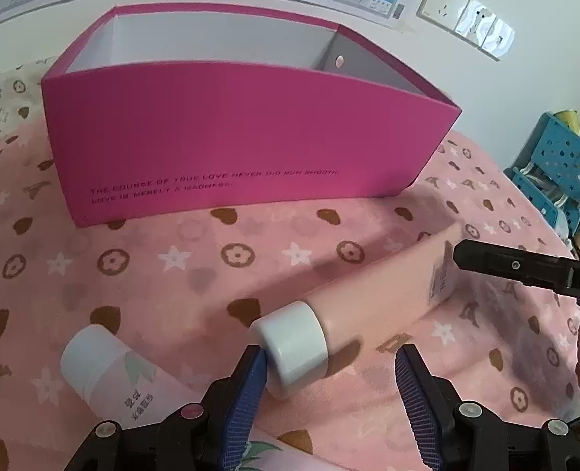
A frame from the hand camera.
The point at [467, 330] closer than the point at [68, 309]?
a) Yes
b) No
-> b
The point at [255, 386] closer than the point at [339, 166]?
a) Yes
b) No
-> a
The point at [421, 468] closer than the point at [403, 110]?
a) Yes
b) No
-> a
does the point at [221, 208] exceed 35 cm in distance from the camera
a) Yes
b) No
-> b
